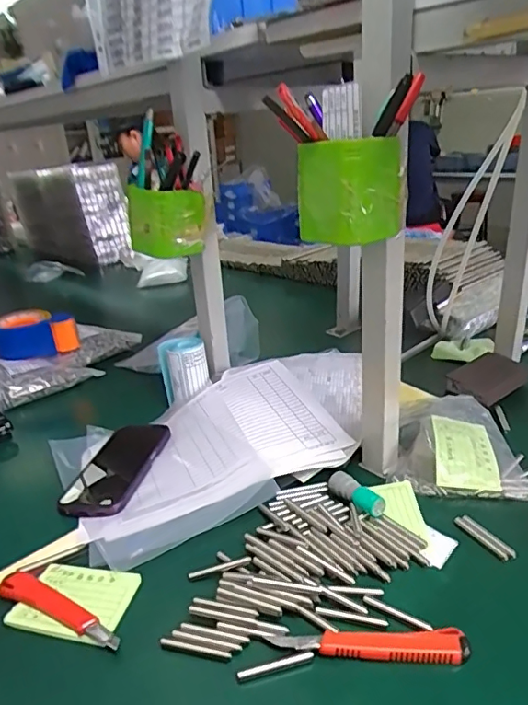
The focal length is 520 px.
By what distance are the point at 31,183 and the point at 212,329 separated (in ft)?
5.001

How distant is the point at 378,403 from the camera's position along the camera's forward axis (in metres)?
0.579

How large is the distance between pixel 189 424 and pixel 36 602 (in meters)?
0.290

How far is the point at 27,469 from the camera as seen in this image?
0.903m

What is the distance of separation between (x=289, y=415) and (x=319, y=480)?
4.46 inches

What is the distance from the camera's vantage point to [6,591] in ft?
1.559

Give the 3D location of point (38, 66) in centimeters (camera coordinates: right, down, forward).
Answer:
(-60.9, -77.1, 141.5)

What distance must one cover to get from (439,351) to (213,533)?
21.21 inches

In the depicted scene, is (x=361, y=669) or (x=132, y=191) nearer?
(x=361, y=669)

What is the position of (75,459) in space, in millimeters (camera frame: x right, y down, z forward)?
(-251, 143, 699)

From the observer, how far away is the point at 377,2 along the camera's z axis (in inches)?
16.82

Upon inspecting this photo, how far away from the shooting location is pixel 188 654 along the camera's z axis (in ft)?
1.355

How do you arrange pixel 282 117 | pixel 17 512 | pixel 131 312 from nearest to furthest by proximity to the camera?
pixel 282 117 < pixel 17 512 < pixel 131 312

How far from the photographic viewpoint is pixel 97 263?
183.0 cm

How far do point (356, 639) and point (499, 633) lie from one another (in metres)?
0.113

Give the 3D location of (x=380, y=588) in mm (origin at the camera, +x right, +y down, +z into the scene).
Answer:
(101, 205, 457)

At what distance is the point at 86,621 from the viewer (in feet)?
1.436

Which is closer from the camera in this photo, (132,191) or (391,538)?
(391,538)

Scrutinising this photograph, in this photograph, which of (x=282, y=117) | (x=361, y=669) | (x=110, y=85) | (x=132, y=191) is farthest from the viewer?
(x=110, y=85)

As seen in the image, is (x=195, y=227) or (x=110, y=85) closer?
(x=195, y=227)

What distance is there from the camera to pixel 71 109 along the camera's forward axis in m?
1.036

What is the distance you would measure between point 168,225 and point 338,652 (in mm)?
486

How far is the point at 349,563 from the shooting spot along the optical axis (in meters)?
0.477
